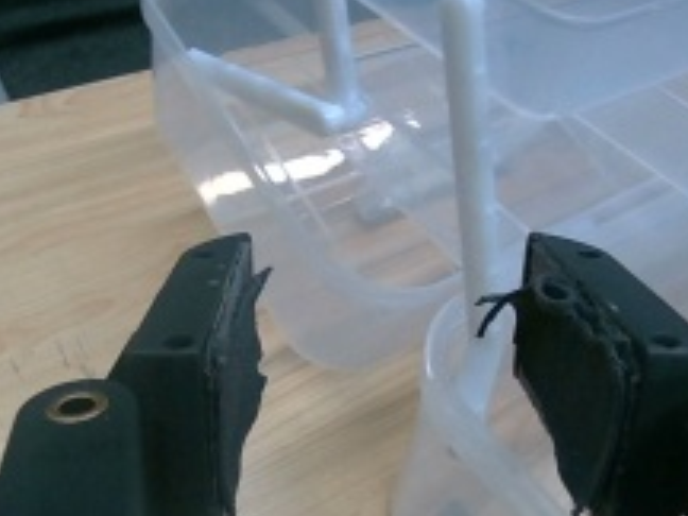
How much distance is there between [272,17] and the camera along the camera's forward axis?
33.1 centimetres

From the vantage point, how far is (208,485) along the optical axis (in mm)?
81

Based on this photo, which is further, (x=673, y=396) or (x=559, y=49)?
(x=559, y=49)

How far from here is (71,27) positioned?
1773mm

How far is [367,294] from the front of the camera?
0.243 meters

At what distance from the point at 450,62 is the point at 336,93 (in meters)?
0.053

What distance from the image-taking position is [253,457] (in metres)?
0.286

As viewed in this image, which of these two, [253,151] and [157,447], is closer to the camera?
[157,447]

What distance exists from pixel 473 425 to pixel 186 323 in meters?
0.127

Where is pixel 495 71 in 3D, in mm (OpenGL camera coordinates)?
(35, 43, -163)

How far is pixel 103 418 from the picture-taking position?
0.069 m

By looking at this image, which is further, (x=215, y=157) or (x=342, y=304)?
(x=215, y=157)

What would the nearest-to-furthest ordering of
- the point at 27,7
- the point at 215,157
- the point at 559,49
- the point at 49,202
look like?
the point at 559,49
the point at 215,157
the point at 49,202
the point at 27,7

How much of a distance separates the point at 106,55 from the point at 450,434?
1711mm

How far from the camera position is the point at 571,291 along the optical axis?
0.308 feet

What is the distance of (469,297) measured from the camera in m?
0.191

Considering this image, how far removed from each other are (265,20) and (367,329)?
6.33 inches

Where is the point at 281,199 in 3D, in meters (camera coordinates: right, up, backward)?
(-0.023, 0.021, -0.254)

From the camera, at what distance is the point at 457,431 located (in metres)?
0.194

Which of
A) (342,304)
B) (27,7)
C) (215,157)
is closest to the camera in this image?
(342,304)

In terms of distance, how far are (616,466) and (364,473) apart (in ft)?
0.719

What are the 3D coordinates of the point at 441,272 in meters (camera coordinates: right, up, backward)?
(0.053, -0.008, -0.379)

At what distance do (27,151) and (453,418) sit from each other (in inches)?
12.82
